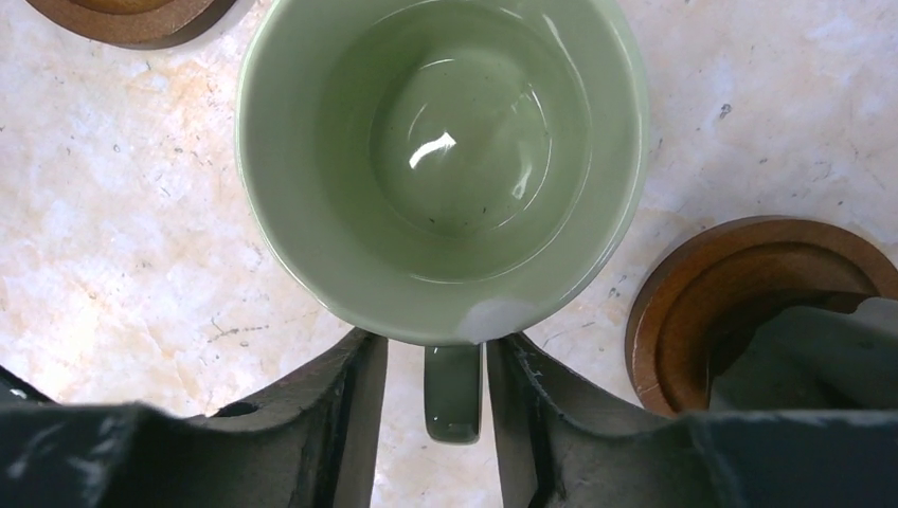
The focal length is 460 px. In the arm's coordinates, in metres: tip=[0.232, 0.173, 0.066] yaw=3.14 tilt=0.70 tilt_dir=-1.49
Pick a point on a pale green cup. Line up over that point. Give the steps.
Pale green cup: at (444, 115)
Going straight down, the gripper lands at: (437, 320)
Error right in the picture ≈ 0.001 m
Error up in the picture ≈ 0.067 m
Picture right, in the arm's axes = (cos(yaw), sin(yaw)) = (cos(3.14), sin(3.14)) = (-1.000, 0.002)
Picture up, in the arm's axes = (-sin(yaw), cos(yaw)) = (-0.002, -1.000)
Move = error right × picture right + error up × picture up = 0.001 × (-1.000, 0.002) + 0.067 × (-0.002, -1.000) = (-0.001, -0.067) m
Goal = tip + move = (0.232, 0.173) + (-0.001, -0.067) = (0.231, 0.106) m
Length of the move = √((-0.001)² + (-0.067)²) = 0.067 m
Lined up before moving (within 0.02 m)? 0.067 ≥ 0.02, so no
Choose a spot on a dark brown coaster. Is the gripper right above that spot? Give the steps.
Dark brown coaster: at (761, 265)
Going straight down, the gripper lands at: (437, 320)
Error right in the picture ≈ 0.125 m
Error up in the picture ≈ 0.012 m
Picture right, in the arm's axes = (cos(yaw), sin(yaw)) = (cos(3.14), sin(3.14)) = (-1.000, 0.002)
Picture up, in the arm's axes = (-sin(yaw), cos(yaw)) = (-0.002, -1.000)
Move = error right × picture right + error up × picture up = 0.125 × (-1.000, 0.002) + 0.012 × (-0.002, -1.000) = (-0.125, -0.012) m
Goal = tip + move = (0.232, 0.173) + (-0.125, -0.012) = (0.107, 0.161) m
Length of the move = √((-0.125)² + (-0.012)²) = 0.126 m
Lined up (within 0.02 m)? 0.126 ≥ 0.02, so no
